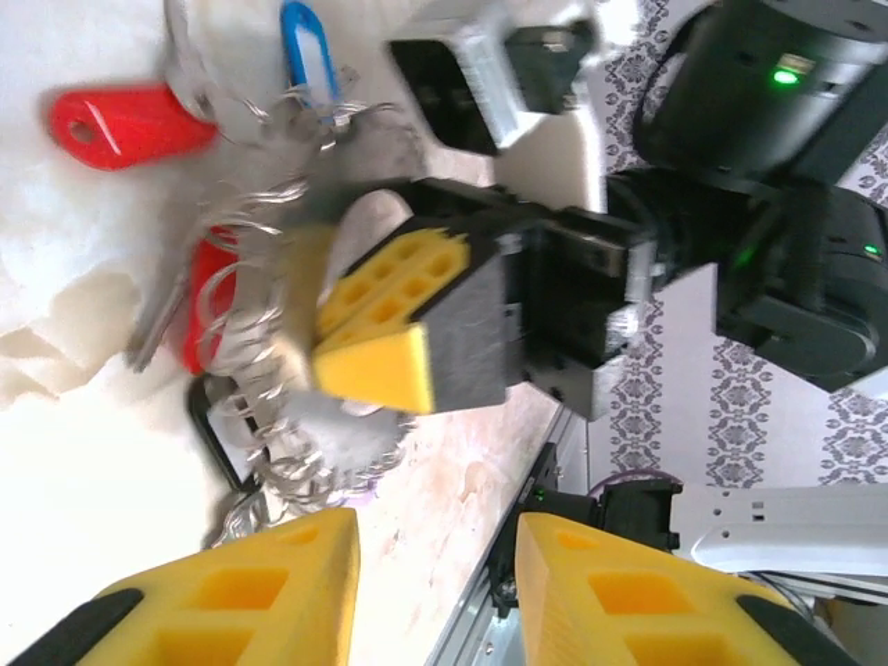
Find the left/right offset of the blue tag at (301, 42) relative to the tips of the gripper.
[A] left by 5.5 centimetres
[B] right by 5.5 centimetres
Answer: A
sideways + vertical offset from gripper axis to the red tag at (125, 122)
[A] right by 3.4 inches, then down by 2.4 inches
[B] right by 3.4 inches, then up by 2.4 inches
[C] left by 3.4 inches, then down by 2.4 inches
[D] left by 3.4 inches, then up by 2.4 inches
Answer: D
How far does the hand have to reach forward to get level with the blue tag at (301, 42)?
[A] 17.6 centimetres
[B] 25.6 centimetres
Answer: A
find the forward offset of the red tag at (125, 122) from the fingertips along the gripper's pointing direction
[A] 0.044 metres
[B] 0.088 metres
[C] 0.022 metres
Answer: B
